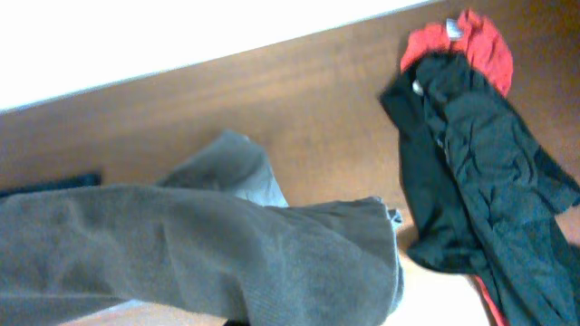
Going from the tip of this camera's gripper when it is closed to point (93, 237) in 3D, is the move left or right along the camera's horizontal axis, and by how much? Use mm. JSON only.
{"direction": "left", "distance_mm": 86}

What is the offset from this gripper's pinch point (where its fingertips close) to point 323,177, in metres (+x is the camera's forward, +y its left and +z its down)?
(0.455, -0.067, -0.007)

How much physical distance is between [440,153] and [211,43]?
51.9cm

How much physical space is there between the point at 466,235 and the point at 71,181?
771mm

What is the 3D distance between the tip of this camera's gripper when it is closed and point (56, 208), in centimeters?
12.4

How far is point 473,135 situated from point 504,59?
198 mm

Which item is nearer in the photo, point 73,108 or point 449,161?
point 449,161

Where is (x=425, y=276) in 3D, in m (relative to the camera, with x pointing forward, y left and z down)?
(0.471, -0.222, 0.185)

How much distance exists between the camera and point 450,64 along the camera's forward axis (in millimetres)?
525

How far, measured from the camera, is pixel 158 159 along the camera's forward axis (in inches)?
24.53

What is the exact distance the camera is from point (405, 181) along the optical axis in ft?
1.687

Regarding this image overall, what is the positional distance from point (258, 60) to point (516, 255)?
0.581m

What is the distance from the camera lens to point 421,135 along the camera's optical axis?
0.516 meters

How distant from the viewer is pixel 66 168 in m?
0.657

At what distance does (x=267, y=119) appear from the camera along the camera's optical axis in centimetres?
60.6

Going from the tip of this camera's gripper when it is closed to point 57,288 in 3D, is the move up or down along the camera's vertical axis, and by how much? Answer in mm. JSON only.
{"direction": "down", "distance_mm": 23}

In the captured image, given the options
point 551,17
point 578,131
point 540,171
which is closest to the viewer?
point 540,171

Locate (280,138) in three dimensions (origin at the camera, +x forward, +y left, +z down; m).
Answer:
(0.588, 0.014, -0.048)

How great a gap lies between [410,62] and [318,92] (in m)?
0.188

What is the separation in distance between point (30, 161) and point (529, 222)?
0.997 m

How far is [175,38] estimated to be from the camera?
0.619 meters

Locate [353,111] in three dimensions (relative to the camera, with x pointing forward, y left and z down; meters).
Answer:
(0.578, -0.131, -0.099)

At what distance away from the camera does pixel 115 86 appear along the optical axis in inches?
27.77

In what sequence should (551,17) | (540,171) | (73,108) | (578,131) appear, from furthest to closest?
(73,108), (551,17), (578,131), (540,171)

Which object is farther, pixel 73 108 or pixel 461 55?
pixel 73 108

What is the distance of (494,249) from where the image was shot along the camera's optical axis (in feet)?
1.370

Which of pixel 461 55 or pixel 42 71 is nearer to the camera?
pixel 461 55
